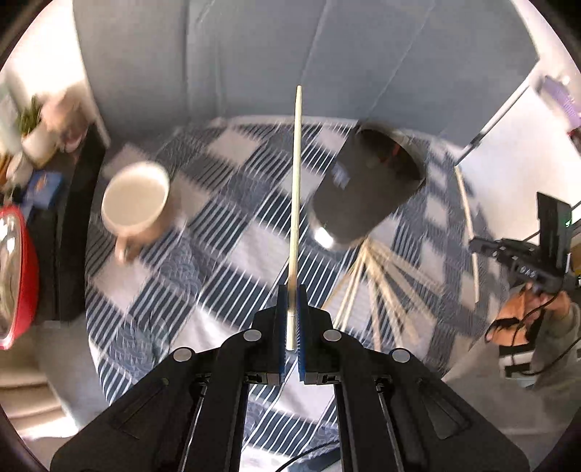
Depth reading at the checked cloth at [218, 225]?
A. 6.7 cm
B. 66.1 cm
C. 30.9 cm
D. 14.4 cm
C.

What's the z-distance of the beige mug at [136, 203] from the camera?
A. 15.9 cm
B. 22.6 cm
B.

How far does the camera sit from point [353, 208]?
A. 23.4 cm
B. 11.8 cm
A.

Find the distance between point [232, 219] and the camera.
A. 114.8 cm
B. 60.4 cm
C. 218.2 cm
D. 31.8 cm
D.

